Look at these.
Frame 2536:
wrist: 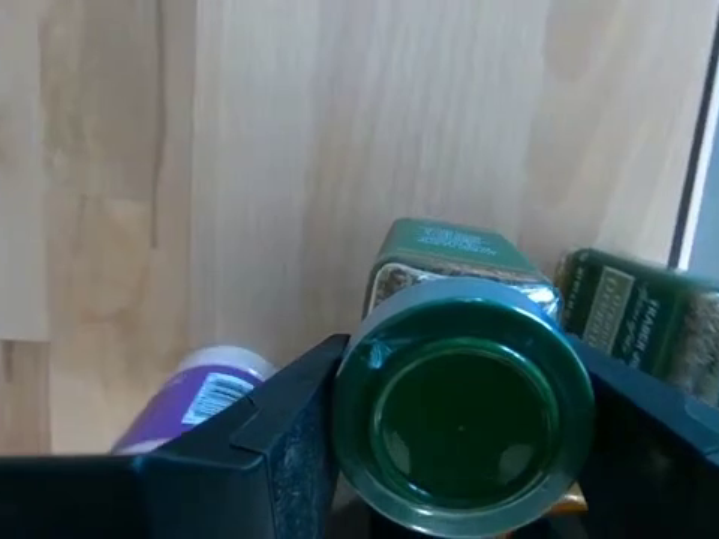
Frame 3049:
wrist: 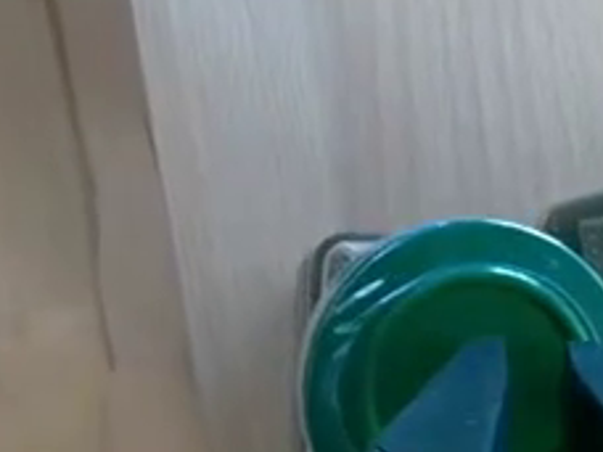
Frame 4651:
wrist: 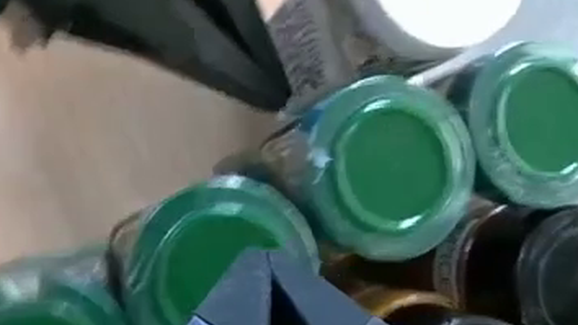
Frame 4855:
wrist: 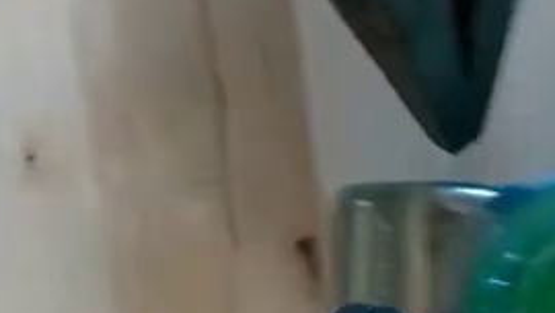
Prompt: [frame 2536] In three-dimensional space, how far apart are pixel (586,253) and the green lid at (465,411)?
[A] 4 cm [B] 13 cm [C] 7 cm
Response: B

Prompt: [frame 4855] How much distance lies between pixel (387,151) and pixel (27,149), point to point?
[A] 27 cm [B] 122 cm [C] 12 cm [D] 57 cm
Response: C

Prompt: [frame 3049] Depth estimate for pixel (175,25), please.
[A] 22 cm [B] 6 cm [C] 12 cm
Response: A

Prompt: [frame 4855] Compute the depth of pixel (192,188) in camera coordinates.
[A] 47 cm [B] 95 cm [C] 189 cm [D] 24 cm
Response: D

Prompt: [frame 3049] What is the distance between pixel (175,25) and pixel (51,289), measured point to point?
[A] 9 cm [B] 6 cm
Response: A

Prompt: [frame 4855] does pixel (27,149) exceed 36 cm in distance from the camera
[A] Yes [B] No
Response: B

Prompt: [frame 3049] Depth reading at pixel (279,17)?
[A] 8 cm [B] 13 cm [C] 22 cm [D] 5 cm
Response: C

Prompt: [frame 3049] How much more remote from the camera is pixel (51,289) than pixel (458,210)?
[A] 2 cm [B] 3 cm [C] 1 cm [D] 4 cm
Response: D

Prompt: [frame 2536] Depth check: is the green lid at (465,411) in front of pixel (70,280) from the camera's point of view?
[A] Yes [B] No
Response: A

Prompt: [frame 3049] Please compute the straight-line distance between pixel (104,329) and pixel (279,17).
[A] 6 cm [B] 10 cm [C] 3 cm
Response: B

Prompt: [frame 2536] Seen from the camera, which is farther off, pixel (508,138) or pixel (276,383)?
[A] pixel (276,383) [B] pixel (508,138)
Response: B

